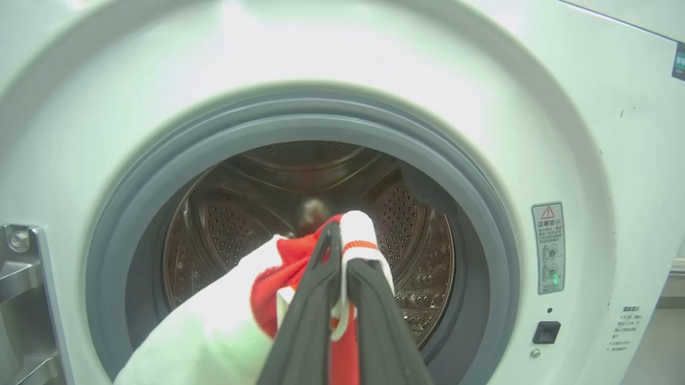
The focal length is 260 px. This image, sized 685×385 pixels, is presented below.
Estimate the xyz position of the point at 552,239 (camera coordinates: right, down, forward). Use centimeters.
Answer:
(13.7, 3.5, 16.5)

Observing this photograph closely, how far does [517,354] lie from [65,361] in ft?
1.03

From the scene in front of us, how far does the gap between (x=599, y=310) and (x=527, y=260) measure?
0.07 m

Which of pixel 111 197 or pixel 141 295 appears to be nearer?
pixel 111 197

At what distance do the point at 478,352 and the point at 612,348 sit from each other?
9.6 centimetres

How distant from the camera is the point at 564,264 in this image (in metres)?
0.17

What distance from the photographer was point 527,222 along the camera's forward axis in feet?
0.53

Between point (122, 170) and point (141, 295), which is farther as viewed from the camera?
point (141, 295)

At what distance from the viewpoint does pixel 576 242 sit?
16.6 centimetres

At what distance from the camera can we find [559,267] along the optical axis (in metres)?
0.17

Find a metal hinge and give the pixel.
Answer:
[21, 278]

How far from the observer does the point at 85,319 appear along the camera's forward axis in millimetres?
157

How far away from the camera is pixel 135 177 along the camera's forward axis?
14.4 cm

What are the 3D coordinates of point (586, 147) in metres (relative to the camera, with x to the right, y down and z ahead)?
(0.147, -0.023, 0.151)

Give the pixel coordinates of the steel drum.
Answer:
(241, 214)

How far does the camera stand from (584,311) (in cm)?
17.8

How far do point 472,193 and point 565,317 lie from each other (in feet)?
0.41

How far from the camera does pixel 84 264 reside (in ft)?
0.49

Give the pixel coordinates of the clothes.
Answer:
(279, 278)
